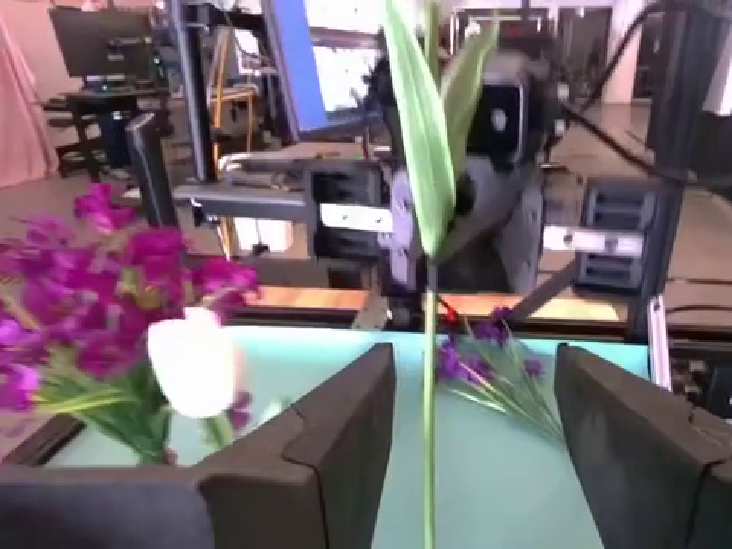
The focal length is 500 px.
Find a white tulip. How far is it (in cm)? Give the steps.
Location: (192, 351)
Edge pixels: (174, 319), (220, 412)
Apparent size = sqrt((220 - 174)^2 + (412 - 319)^2) = 104 px
Real size ≈ 4.4 cm
Distance from the camera = focal length * real size / apparent size = 500 * 4.4 / 104 = 21.2 cm
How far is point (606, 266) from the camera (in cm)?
25.5
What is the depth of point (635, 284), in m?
0.25
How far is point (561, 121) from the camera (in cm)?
28.2
